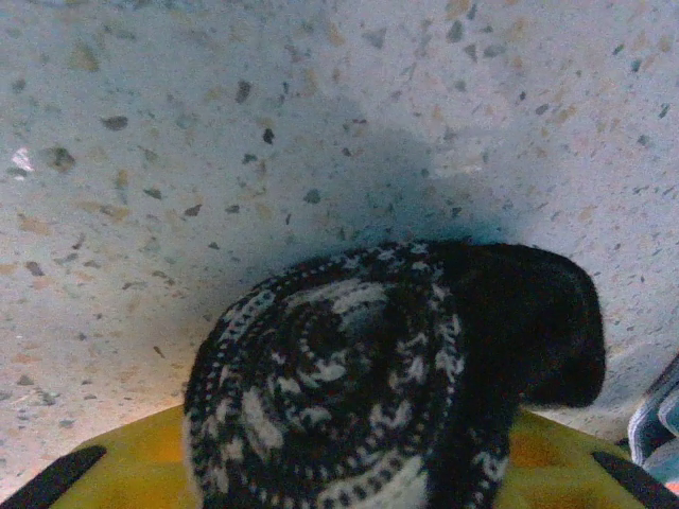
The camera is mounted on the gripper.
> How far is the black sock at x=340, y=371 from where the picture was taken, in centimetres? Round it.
7 centimetres
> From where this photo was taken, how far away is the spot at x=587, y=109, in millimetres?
73 millimetres
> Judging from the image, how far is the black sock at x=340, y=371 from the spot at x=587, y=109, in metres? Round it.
0.06 metres
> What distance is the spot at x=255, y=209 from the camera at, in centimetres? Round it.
7 centimetres
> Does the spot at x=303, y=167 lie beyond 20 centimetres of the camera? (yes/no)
no
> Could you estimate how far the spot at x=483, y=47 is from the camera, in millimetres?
61 millimetres
